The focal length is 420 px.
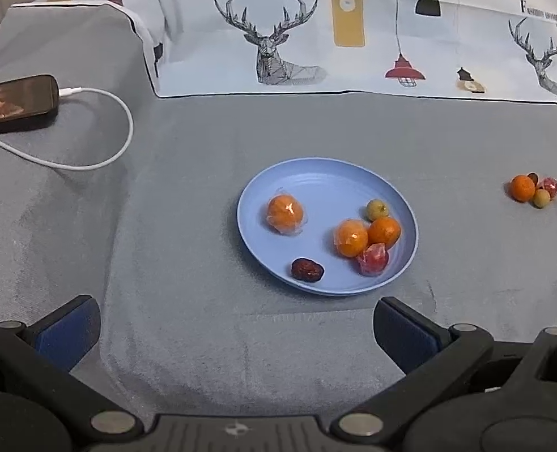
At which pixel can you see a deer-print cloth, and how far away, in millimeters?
(365, 35), 714 millimeters

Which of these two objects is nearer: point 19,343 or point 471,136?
point 19,343

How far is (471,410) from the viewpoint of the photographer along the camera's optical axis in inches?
2.50

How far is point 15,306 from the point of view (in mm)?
233

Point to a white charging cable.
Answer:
(94, 167)

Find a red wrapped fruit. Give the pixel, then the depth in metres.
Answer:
(373, 258), 0.411 metres

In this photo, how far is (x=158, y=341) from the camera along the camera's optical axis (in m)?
0.362

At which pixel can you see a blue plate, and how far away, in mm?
(311, 183), 505 mm

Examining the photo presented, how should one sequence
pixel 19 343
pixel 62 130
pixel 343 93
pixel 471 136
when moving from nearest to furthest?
pixel 19 343
pixel 62 130
pixel 471 136
pixel 343 93

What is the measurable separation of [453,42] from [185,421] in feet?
2.824

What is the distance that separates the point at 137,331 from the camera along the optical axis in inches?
14.41

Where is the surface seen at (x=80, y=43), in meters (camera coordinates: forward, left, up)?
(0.421, 0.229, 0.213)

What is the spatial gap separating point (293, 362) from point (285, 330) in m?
0.033

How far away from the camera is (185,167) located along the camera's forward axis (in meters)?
0.525

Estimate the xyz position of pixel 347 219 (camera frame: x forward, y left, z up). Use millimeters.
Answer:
(475, -79, 7)

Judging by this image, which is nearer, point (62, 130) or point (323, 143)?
point (62, 130)

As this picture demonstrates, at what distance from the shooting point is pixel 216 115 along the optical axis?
1.990 ft

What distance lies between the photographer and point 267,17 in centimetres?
68.9

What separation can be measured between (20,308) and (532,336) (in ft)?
1.524

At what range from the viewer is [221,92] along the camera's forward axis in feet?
2.142

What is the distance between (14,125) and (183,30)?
43.9 centimetres

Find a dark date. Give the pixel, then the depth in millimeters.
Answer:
[306,270], 407 millimeters

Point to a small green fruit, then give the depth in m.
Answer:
(377, 208), 0.467 m
